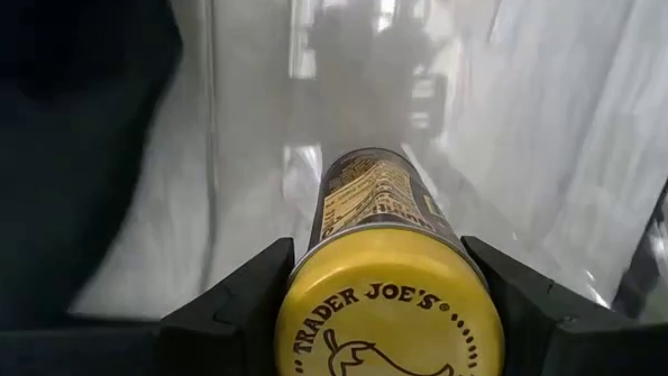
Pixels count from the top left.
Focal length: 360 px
(1) For the spot at (x=569, y=240) and the yellow-lidded jar at (x=387, y=292), which is farther from the camera?
Solution: spot at (x=569, y=240)
(2) Can you estimate how far the spot at (x=656, y=61) is from the yellow-lidded jar at (x=387, y=292) in mm? Digits only.
Solution: 193
(3) Camera-to-spot at (x=303, y=198) range in mm? Digits only.
Solution: 191
